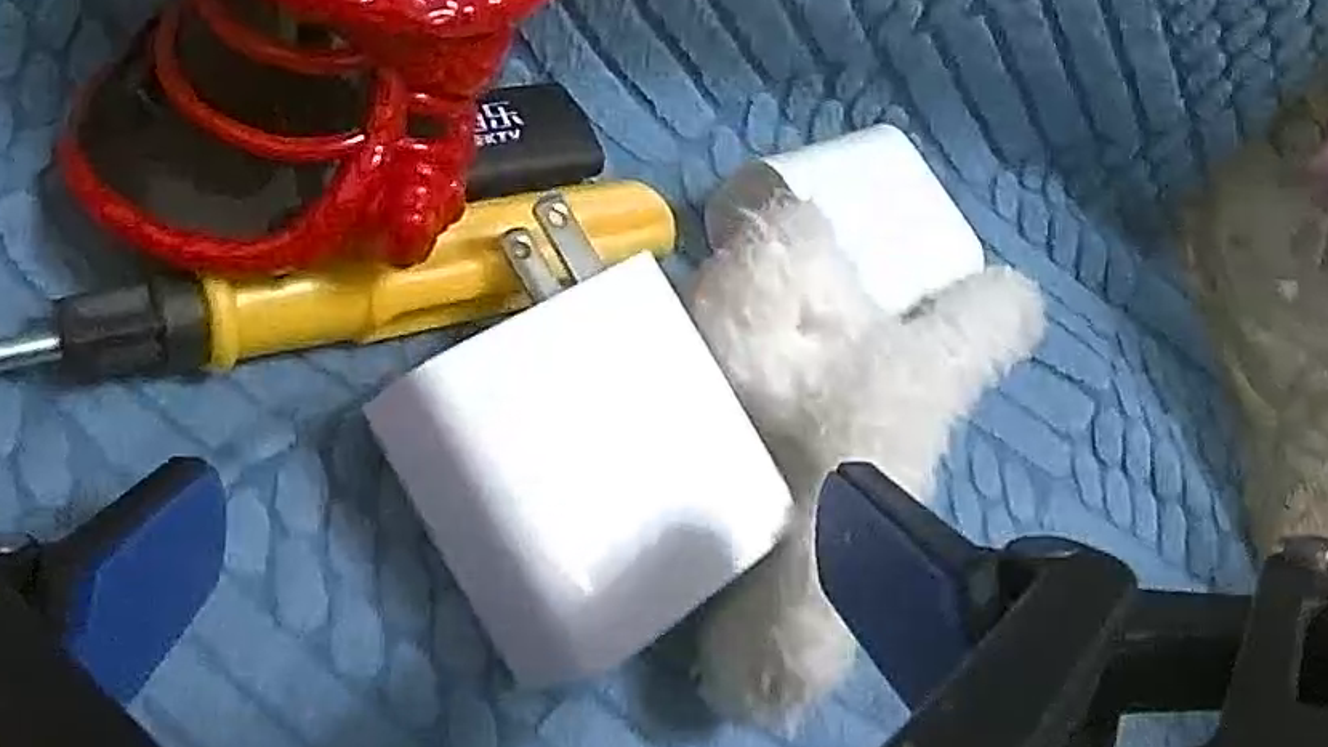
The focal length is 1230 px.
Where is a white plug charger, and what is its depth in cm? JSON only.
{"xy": [575, 452], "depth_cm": 17.5}
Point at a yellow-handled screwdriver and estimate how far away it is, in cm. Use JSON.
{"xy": [157, 321], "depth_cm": 18.1}
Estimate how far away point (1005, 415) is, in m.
0.256
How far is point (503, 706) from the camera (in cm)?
18.1
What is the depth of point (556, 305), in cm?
18.2
